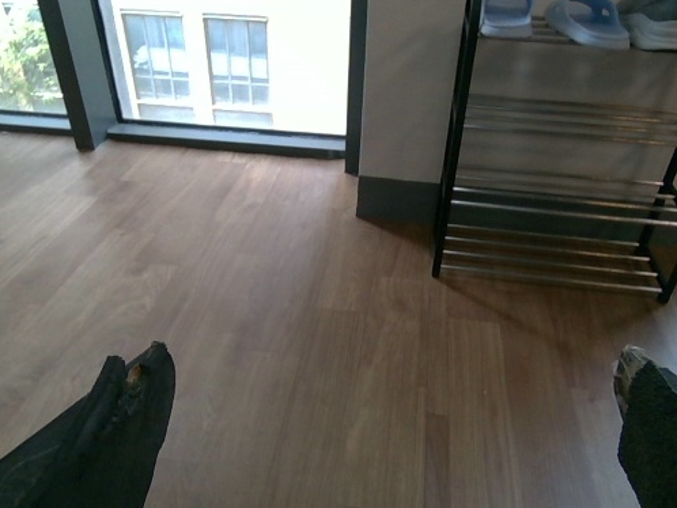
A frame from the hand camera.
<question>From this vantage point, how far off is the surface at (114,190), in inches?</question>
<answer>~56.4 inches.</answer>
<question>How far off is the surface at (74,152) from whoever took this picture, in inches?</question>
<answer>~64.3 inches.</answer>
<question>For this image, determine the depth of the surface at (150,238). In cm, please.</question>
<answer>~123.8 centimetres.</answer>
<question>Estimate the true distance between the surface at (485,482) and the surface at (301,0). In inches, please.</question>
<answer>~54.4 inches.</answer>
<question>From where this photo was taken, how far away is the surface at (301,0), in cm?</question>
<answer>~157.7 centimetres.</answer>
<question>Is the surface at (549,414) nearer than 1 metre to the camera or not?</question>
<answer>Yes.</answer>
